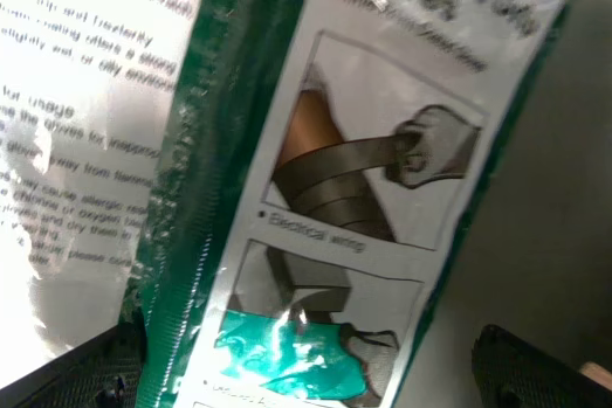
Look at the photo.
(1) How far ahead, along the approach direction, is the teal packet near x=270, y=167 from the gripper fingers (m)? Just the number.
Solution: 0.014
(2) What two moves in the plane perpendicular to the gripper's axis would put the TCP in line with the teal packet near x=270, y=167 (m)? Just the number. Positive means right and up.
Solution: [-0.007, 0.042]
